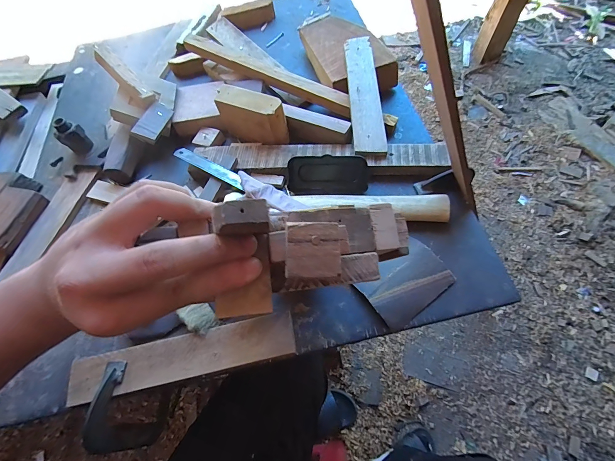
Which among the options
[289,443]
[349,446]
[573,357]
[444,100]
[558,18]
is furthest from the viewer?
[558,18]

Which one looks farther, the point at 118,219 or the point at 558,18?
the point at 558,18

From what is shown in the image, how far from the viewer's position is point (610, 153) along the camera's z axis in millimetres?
1337

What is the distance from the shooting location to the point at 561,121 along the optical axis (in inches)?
57.11

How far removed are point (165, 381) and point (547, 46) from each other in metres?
2.36

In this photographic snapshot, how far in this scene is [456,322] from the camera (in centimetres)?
105.9

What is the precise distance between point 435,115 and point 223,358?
1.52 meters

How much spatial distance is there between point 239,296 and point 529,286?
1.24 metres

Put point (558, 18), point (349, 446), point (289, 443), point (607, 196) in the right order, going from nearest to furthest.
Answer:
point (289, 443)
point (349, 446)
point (607, 196)
point (558, 18)

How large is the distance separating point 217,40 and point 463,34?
1.75 m

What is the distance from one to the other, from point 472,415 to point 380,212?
3.288ft

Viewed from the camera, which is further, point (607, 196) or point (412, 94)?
point (412, 94)

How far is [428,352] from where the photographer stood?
39.86 inches

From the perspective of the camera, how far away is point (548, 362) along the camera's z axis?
0.99m

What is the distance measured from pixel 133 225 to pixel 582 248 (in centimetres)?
149.1

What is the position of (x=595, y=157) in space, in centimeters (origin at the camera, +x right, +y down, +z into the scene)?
(122.4, -31.0, 133.5)

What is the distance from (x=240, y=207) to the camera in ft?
0.54

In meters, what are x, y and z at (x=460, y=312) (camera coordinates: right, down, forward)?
(0.169, 0.091, 0.349)

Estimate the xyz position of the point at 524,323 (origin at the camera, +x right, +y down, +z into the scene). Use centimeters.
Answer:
(72.1, 30.9, 104.5)

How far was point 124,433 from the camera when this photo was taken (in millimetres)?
353

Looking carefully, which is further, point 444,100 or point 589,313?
point 444,100

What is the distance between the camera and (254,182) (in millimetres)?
423

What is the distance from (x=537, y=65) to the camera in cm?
164.9
